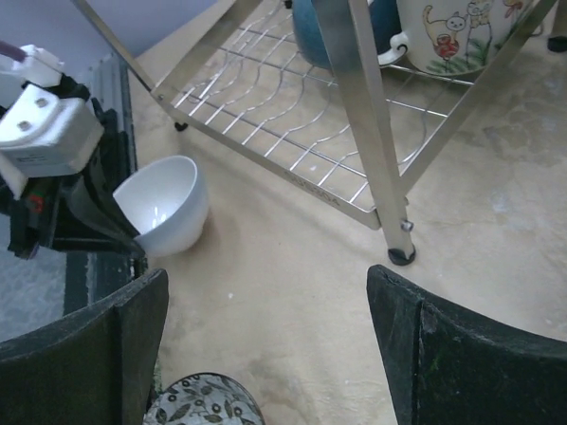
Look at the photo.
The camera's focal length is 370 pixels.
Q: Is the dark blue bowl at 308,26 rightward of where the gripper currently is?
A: yes
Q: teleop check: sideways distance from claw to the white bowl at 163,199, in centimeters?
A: Roughly 11.7 cm to the left for the white bowl at 163,199.
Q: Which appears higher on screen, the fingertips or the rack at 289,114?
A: The rack at 289,114 is higher in the picture.
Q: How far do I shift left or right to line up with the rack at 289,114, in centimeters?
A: 2.6 cm to the right, roughly.
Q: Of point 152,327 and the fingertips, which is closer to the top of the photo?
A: The fingertips are closer to the top edge than point 152,327.
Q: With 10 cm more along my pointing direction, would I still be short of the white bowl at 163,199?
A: yes
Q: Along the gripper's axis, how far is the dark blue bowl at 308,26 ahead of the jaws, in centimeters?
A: Approximately 32.0 cm.
